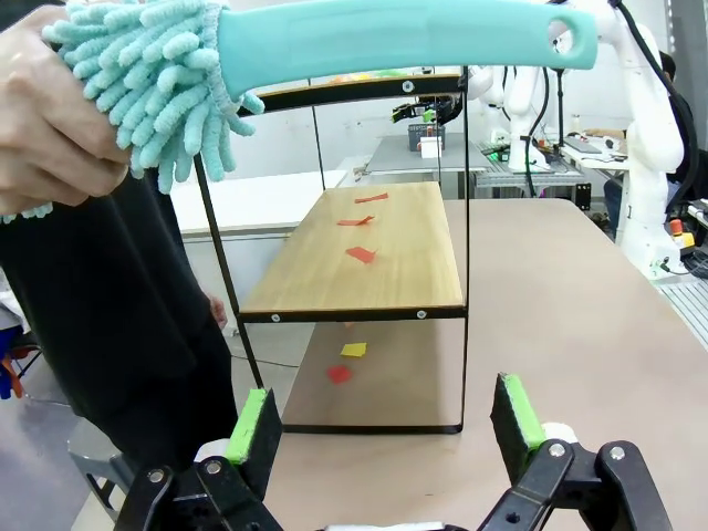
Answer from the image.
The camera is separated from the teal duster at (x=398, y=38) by twelve centimetres.
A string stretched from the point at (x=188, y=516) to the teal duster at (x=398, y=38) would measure sixteen centimetres.
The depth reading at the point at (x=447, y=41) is twelve centimetres.
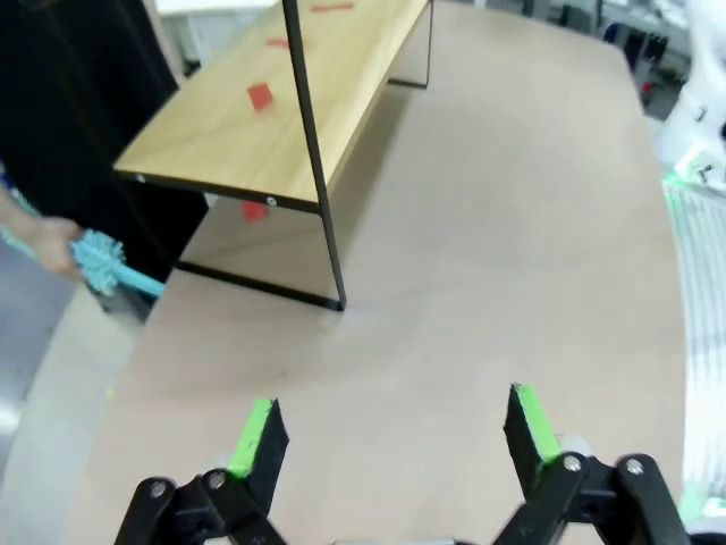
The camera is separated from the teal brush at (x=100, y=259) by fifty-six centimetres.
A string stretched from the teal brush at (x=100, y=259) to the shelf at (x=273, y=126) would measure forty-four centimetres.
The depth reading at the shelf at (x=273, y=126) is thirty-one centimetres.
